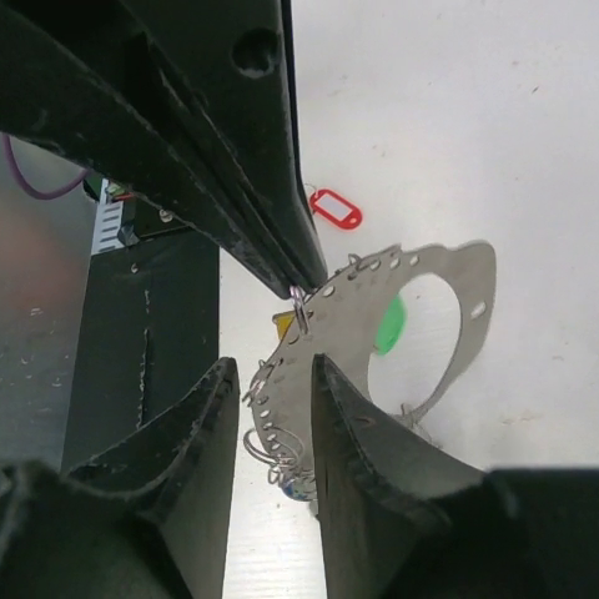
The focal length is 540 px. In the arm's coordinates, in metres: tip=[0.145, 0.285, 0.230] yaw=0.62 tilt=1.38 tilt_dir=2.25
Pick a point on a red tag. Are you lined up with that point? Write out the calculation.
Red tag: at (338, 211)
Where the gripper would land, going straight down: (378, 490)
Gap right in the picture ≈ -0.013 m
Gap up in the picture ≈ 0.214 m
Picture right, in the arm's axes = (cos(yaw), sin(yaw)) = (cos(0.62), sin(0.62)) = (0.814, 0.581)
Picture up, in the arm's axes = (-sin(yaw), cos(yaw)) = (-0.581, 0.814)
Move = gap right * picture right + gap up * picture up = -0.013 * (0.814, 0.581) + 0.214 * (-0.581, 0.814) = (-0.135, 0.167) m
Target = tip + move = (0.145, 0.285) + (-0.135, 0.167) = (0.010, 0.452) m
Length of the move = sqrt((-0.135)^2 + 0.167^2) = 0.215 m
Lined up (within 0.02 m)? 0.215 >= 0.02, so no
